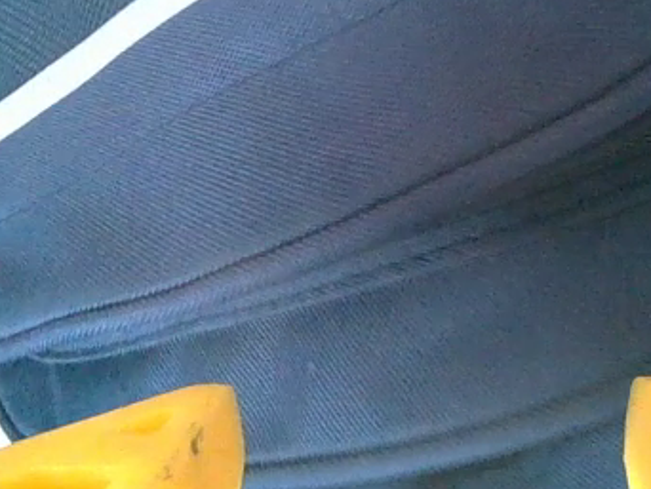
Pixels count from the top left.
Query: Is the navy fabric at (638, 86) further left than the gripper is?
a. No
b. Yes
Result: a
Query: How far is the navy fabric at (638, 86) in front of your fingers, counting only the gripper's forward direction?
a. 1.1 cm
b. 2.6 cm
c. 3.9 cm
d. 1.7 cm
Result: c
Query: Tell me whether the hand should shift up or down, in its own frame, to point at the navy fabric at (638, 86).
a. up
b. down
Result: a
